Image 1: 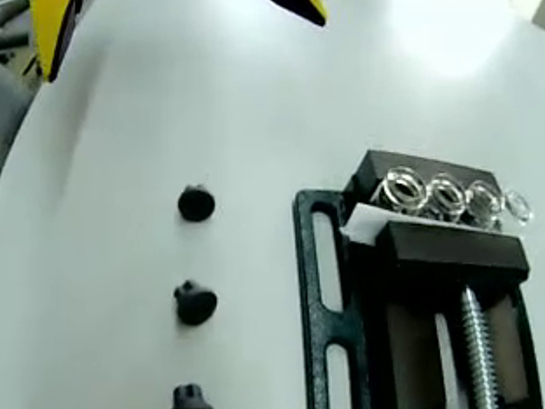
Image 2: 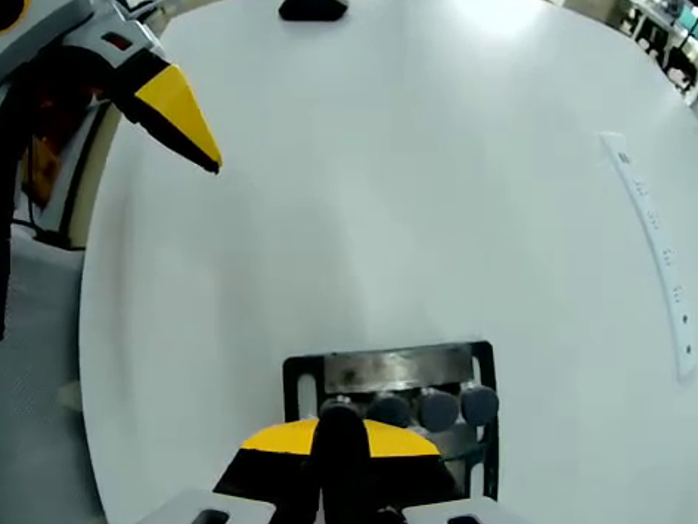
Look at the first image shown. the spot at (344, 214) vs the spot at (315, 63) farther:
The spot at (315, 63).
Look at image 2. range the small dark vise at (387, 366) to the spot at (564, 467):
18 centimeters.
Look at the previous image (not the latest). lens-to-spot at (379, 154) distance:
17 centimeters.
